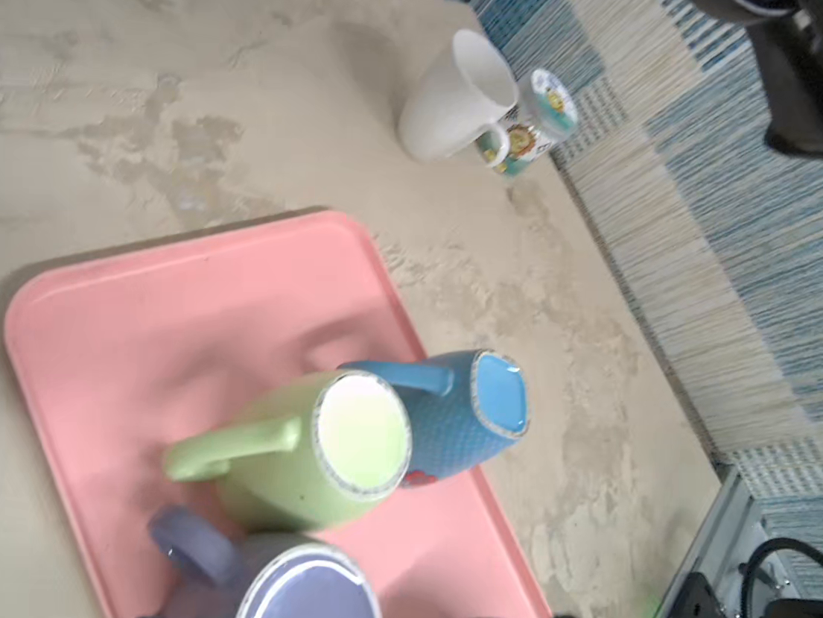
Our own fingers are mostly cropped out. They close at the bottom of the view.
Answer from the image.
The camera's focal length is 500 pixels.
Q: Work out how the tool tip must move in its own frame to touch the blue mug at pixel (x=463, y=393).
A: 6.6 cm right / 8.7 cm down / 18.2 cm forward
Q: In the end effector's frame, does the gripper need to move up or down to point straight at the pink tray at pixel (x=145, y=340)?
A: down
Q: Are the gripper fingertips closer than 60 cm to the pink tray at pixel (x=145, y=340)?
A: yes
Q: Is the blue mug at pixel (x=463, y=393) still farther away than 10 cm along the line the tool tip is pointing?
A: yes
